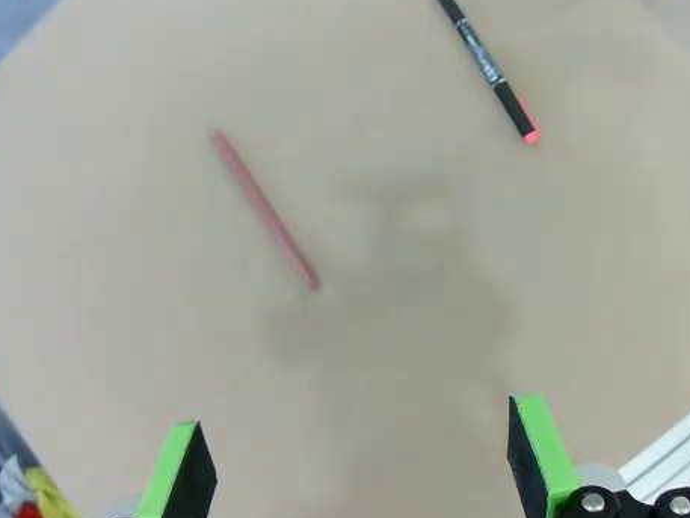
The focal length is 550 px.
The distance from the camera to the thin dark red pen located at x=264, y=209 comes out to 40.0cm.
From the camera's viewpoint, the closer of the spot at pixel x=624, y=23 and the spot at pixel x=97, y=375 is the spot at pixel x=624, y=23.
Comparing how far the brown counter located at x=589, y=243 and the spot at pixel x=529, y=509 are from the camera, the nearer is the spot at pixel x=529, y=509.
The estimated depth of the spot at pixel x=470, y=144 from the camera is 38.3cm.
The spot at pixel x=473, y=440 sits 39.0cm from the camera.
In this image, the depth of the spot at pixel x=252, y=188 is roughly 40.0cm.
As far as I can tell, the spot at pixel x=296, y=455 is 40.7cm from the camera.
